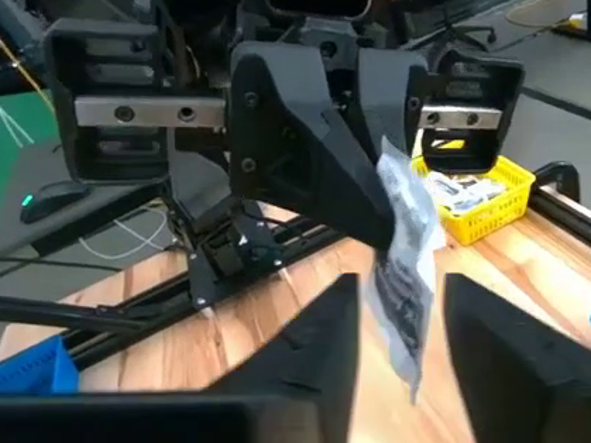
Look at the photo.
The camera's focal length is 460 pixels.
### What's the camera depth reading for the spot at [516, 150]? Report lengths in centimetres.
207.2 cm

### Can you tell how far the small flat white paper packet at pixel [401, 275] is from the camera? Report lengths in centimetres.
11.4 cm

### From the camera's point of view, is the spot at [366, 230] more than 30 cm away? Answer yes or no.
no

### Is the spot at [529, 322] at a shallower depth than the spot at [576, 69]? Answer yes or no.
yes

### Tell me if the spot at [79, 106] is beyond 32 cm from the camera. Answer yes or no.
no

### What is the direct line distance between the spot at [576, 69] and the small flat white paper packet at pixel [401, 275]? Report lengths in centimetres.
299.9 cm

